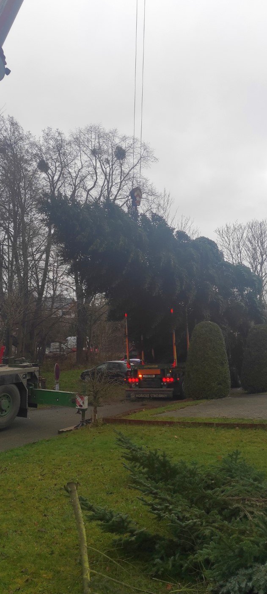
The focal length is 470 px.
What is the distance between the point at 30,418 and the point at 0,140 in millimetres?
14302

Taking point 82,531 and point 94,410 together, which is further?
point 94,410

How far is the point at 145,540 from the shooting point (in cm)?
369

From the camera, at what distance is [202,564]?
320cm

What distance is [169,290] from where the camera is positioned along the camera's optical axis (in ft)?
51.8

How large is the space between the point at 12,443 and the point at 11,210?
14.8m

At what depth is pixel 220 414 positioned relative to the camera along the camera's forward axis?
36.5ft

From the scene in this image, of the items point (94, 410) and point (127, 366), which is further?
point (127, 366)

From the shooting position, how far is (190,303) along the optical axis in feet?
55.6

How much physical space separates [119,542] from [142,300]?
1240 cm

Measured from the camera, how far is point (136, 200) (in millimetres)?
17912

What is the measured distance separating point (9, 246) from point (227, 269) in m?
10.2

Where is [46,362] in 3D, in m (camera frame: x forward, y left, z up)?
(27.33, 5.07, -3.81)

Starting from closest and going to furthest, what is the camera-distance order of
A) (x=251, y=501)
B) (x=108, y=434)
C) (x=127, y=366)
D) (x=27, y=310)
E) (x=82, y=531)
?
(x=82, y=531), (x=251, y=501), (x=108, y=434), (x=127, y=366), (x=27, y=310)

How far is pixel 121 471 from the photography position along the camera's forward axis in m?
6.44

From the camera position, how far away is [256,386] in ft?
54.5

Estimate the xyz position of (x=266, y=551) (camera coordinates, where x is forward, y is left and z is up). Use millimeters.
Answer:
(2524, -712, -1360)

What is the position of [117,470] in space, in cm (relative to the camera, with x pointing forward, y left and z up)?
(653, 22, -241)

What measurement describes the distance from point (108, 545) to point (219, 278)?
50.1ft

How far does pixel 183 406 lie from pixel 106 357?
17.8 metres

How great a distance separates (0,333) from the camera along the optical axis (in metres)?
11.8

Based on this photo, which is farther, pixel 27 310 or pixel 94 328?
pixel 94 328

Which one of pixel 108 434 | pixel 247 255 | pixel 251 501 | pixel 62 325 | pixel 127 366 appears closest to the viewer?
pixel 251 501
